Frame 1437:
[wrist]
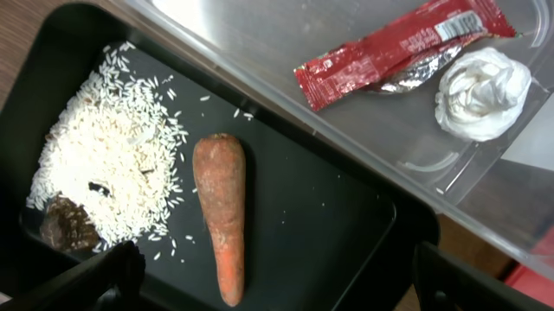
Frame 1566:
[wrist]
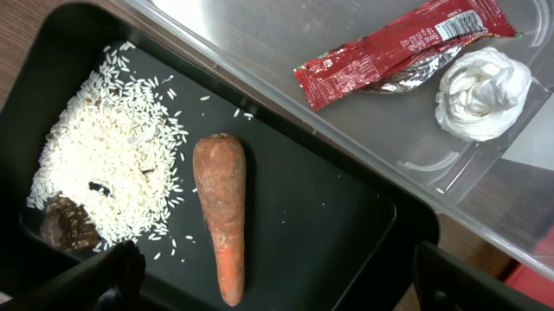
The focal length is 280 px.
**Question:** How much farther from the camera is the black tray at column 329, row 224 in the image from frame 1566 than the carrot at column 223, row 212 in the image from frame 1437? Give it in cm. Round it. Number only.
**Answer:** 3

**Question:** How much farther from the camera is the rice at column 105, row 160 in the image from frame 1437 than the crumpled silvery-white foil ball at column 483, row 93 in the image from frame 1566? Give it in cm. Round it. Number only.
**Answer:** 4

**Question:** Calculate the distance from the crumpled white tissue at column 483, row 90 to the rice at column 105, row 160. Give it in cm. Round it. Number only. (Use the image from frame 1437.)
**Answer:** 25

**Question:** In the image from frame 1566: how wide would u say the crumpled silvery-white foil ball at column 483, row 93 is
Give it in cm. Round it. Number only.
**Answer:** 5

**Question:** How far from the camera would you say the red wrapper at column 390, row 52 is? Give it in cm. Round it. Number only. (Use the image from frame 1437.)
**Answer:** 17

